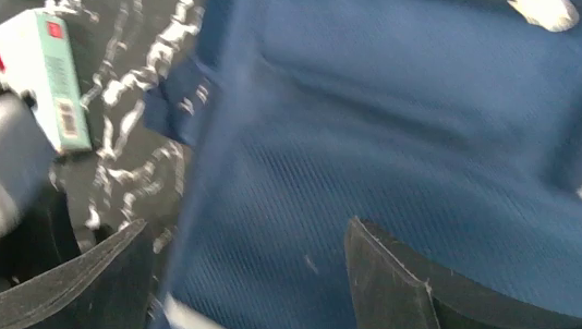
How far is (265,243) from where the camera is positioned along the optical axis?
0.609ft

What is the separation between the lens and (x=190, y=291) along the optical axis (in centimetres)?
19.7

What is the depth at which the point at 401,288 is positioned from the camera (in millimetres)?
96

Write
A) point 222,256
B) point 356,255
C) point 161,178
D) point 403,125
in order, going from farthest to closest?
point 161,178 > point 222,256 > point 403,125 > point 356,255

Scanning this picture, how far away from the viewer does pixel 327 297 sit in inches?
6.99

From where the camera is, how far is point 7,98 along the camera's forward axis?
15.3 cm

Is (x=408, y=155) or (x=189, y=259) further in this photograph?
(x=189, y=259)

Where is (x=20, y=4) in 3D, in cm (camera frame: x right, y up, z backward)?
(-23.9, 14.1, -39.8)

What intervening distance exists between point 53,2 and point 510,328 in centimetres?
42.7

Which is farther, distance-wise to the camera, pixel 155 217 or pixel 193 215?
pixel 155 217

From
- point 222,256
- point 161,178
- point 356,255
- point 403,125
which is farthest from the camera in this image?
point 161,178

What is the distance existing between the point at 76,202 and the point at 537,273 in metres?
0.344

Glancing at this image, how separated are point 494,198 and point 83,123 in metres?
0.319

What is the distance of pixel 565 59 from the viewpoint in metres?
0.160

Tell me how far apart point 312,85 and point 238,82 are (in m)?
0.038

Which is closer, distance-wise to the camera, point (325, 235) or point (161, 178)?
point (325, 235)

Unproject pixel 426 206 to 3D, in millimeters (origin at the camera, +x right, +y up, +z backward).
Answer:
(46, -15, -167)

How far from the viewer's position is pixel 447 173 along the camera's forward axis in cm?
16.6

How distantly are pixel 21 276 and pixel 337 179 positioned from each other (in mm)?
152

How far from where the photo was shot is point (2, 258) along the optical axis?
0.620ft

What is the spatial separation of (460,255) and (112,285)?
0.118 meters

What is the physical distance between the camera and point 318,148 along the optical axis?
17.7cm

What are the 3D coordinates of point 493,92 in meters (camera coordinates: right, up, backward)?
(0.066, 0.024, -0.160)
